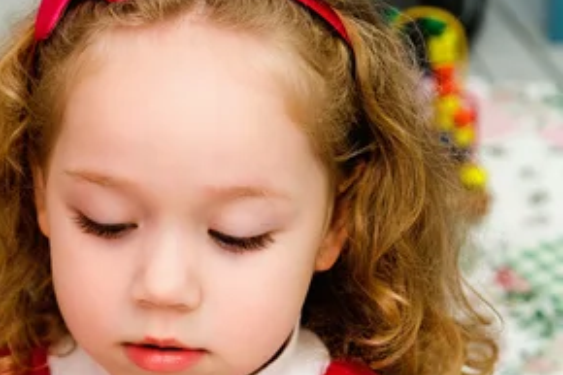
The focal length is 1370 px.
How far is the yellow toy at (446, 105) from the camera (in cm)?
143.0
